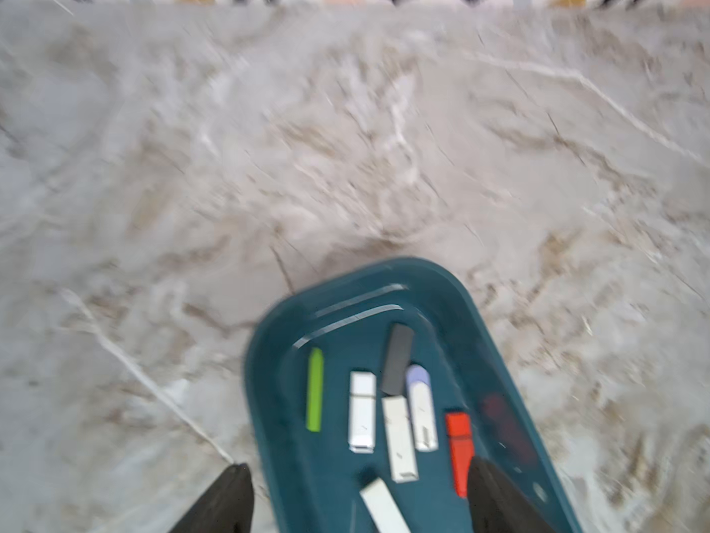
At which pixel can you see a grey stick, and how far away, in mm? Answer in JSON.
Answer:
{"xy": [397, 358], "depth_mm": 272}

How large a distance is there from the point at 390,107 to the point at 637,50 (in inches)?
12.76

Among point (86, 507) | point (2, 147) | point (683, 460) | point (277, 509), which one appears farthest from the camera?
point (2, 147)

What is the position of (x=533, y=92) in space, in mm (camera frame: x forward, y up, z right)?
(386, 183, 203)

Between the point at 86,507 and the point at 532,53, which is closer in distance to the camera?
the point at 86,507

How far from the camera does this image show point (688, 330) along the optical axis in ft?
0.981

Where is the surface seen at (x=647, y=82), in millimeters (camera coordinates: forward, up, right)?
(400, 202, 346)

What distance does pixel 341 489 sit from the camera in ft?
0.795

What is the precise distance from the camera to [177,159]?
1.093 feet

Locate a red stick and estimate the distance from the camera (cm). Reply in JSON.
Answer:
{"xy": [458, 443], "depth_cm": 25.3}

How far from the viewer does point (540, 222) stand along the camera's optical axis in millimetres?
329

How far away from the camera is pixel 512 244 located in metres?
0.320

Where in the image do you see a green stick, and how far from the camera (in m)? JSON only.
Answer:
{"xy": [314, 388], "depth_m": 0.259}

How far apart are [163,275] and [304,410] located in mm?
161

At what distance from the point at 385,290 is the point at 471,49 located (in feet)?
1.001

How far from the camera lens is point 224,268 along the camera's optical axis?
298mm

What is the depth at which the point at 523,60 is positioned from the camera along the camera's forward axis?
1.317 ft

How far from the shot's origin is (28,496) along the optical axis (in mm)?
235

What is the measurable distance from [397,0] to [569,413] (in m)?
0.462
